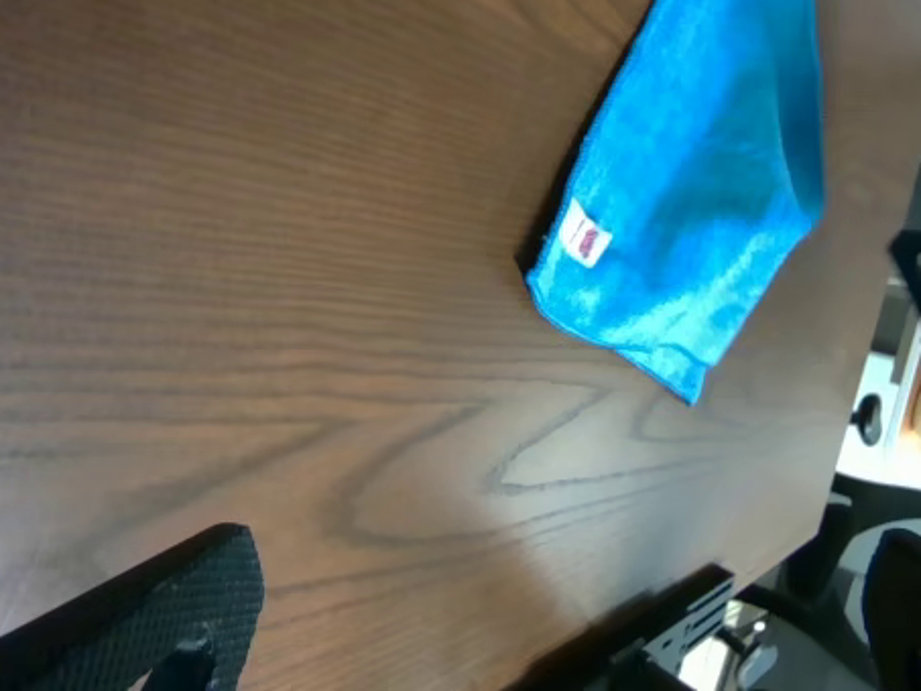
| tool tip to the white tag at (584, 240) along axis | 261 mm |
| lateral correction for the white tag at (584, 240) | right |
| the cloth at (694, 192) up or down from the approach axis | down |
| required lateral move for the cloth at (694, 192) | right |
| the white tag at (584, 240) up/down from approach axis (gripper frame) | down 40 mm |
